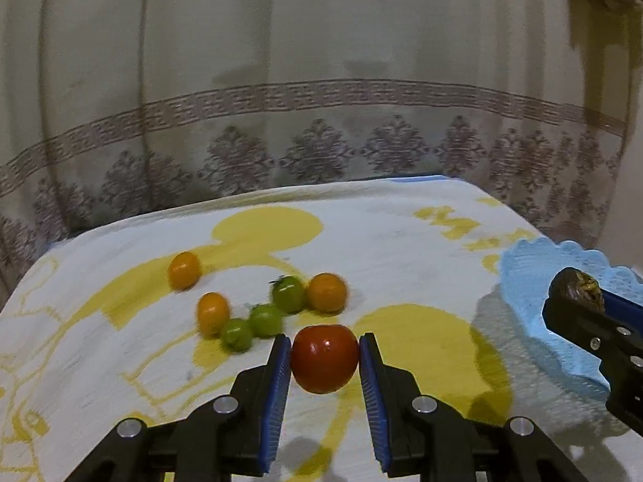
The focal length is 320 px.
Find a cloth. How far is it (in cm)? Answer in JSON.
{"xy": [92, 341], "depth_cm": 25.9}
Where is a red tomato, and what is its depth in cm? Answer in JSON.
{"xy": [323, 356], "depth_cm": 11.3}
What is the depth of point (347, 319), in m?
0.301
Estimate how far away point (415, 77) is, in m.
0.519
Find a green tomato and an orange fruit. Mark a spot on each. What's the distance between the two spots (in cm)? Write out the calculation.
Green tomato: pixel (288, 289), depth ≈ 29.9 cm
Orange fruit: pixel (326, 291), depth ≈ 29.7 cm
Gap across the image ≈ 3.5 cm
Depth gap = 29.9 - 29.7 = 0.2 cm
Straight-line distance = √(gap across the image² + depth gap²) = √(3.5² + 0.2²) = 3.5 cm
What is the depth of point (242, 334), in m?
0.264
